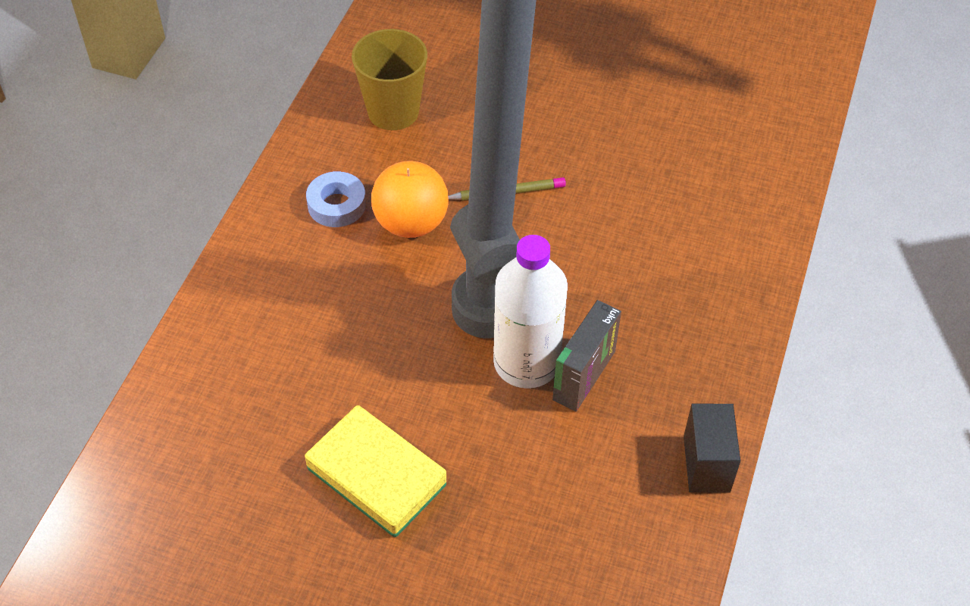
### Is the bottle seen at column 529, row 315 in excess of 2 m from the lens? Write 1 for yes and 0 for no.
0

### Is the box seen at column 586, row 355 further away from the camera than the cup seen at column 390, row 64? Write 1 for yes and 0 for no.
0

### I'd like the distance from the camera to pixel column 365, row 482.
Approx. 1.23 m

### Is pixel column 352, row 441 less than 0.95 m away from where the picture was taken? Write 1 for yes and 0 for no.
0

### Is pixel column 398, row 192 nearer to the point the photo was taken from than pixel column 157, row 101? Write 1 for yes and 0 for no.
1

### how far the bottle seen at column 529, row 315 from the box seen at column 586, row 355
Approx. 0.08 m

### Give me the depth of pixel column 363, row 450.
Approx. 1.25 m

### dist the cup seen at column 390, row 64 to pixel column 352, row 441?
Approx. 0.49 m

